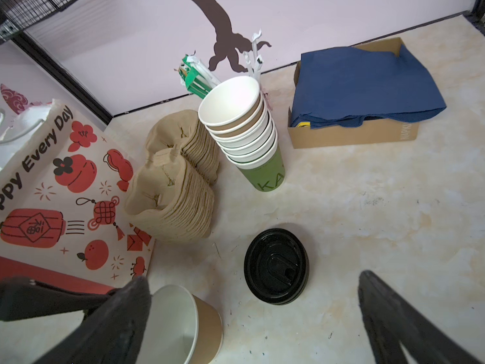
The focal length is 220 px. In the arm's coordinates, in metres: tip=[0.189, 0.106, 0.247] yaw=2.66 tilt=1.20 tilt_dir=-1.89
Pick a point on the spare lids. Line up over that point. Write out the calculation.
Spare lids: pixel (275, 266)
Spot straight below the gripper: (329, 336)
Gap right in the image: about -0.057 m
Gap up in the image: about 0.075 m
Image right, in the arm's axes = (cos(yaw), sin(yaw)) = (cos(2.66), sin(2.66)) = (-0.886, 0.463)
Image up, in the arm's axes = (-sin(yaw), cos(yaw)) = (-0.463, -0.886)
Move = gap right * image right + gap up * image up = -0.057 * (-0.886, 0.463) + 0.075 * (-0.463, -0.886) = (0.016, -0.093) m
Target = tip + move = (0.189, 0.106) + (0.016, -0.093) = (0.205, 0.013) m
Length of the move = sqrt(0.016^2 + (-0.093)^2) = 0.094 m
Already lined up (within 0.02 m)? 0.094 >= 0.02, so no
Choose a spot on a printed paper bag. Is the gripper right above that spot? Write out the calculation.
Printed paper bag: pixel (52, 193)
Spot straight below the gripper: (329, 336)
Gap right in the image: about -0.313 m
Gap up in the image: about 0.138 m
Image right, in the arm's axes = (cos(yaw), sin(yaw)) = (cos(2.66), sin(2.66)) = (-0.886, 0.463)
Image up, in the arm's axes = (-sin(yaw), cos(yaw)) = (-0.463, -0.886)
Move = gap right * image right + gap up * image up = -0.313 * (-0.886, 0.463) + 0.138 * (-0.463, -0.886) = (0.213, -0.267) m
Target = tip + move = (0.189, 0.106) + (0.213, -0.267) = (0.402, -0.161) m
Length of the move = sqrt(0.213^2 + (-0.267)^2) = 0.342 m
Lined up (within 0.02 m)? 0.342 >= 0.02, so no
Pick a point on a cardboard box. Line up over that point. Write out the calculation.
Cardboard box: pixel (354, 135)
Spot straight below the gripper: (329, 336)
Gap right in the image: about 0.100 m
Gap up in the image: about 0.258 m
Image right, in the arm's axes = (cos(yaw), sin(yaw)) = (cos(2.66), sin(2.66)) = (-0.886, 0.463)
Image up, in the arm's axes = (-sin(yaw), cos(yaw)) = (-0.463, -0.886)
Move = gap right * image right + gap up * image up = 0.100 * (-0.886, 0.463) + 0.258 * (-0.463, -0.886) = (-0.208, -0.182) m
Target = tip + move = (0.189, 0.106) + (-0.208, -0.182) = (-0.019, -0.076) m
Length of the move = sqrt((-0.208)^2 + (-0.182)^2) = 0.276 m
Already lined up (within 0.02 m)? 0.276 >= 0.02, so no
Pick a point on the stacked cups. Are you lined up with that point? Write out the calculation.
Stacked cups: pixel (239, 125)
Spot straight below the gripper: (329, 336)
Gap right in the image: about -0.046 m
Gap up in the image: about 0.183 m
Image right, in the arm's axes = (cos(yaw), sin(yaw)) = (cos(2.66), sin(2.66)) = (-0.886, 0.463)
Image up, in the arm's axes = (-sin(yaw), cos(yaw)) = (-0.463, -0.886)
Move = gap right * image right + gap up * image up = -0.046 * (-0.886, 0.463) + 0.183 * (-0.463, -0.886) = (-0.044, -0.183) m
Target = tip + move = (0.189, 0.106) + (-0.044, -0.183) = (0.145, -0.077) m
Length of the move = sqrt((-0.044)^2 + (-0.183)^2) = 0.188 m
Lined up (within 0.02 m)? 0.188 >= 0.02, so no
